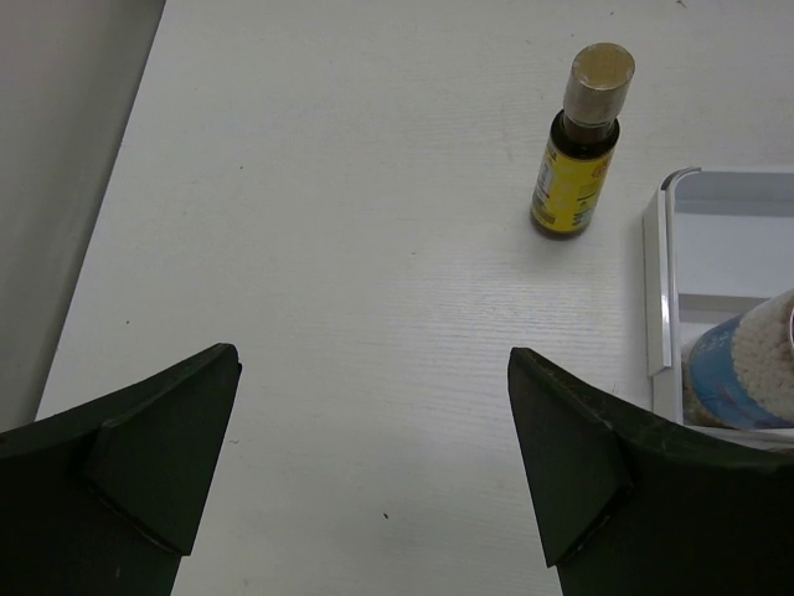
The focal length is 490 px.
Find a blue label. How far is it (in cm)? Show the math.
Pixel: (715, 384)
Endpoints: (707, 332), (752, 428)
Span in pixels = √((752 - 707)² + (428 - 332)²) = 106 px
Actual span ≈ 5.2 cm
Distance = focal length · actual span / span in pixels = 490 · 5.2 / 106 = 24.0 cm
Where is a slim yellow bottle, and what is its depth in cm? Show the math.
Pixel: (586, 130)
Endpoints: (551, 130), (612, 149)
Span in pixels = √((612 - 551)² + (149 - 130)²) = 64 px
Actual span ≈ 3.5 cm
Distance = focal length · actual span / span in pixels = 490 · 3.5 / 64 = 26.8 cm
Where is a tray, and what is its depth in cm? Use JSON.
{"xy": [717, 224], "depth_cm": 33.3}
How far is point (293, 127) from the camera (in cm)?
43.9
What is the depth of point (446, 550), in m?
0.313
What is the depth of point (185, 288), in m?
0.411
